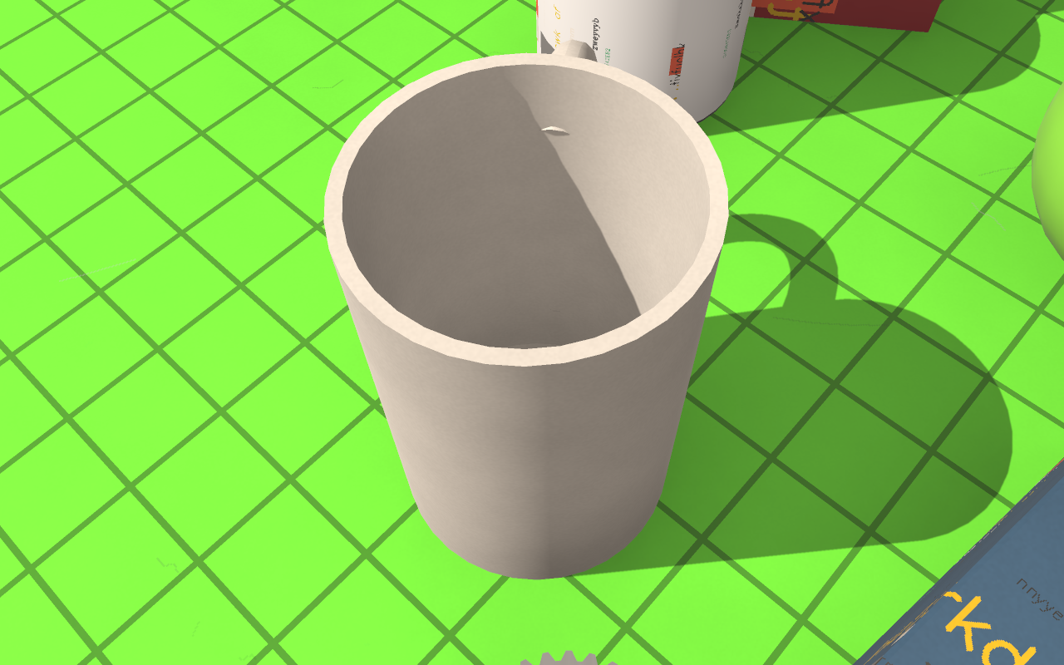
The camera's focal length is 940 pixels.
The distance from the camera to the spot at pixel (693, 94) is 28cm.
The mug @ (529, 259) sits 22cm from the camera.
Out of the spot at pixel (953, 475) and the spot at pixel (89, 149), closest to the camera is the spot at pixel (953, 475).
The scene depth at the spot at pixel (812, 618) is 22cm.
The depth of the spot at pixel (583, 8) is 26cm.
As the crow flies, the mug @ (529, 259) to the spot at pixel (583, 8) is 8cm.
